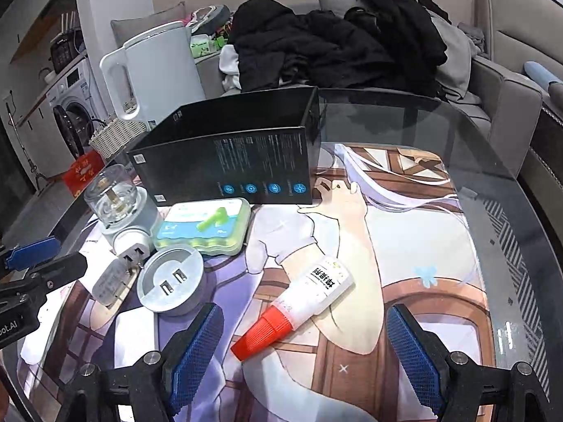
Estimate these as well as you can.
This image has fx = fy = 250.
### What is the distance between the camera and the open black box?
7.4 inches

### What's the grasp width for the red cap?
0.6 inches

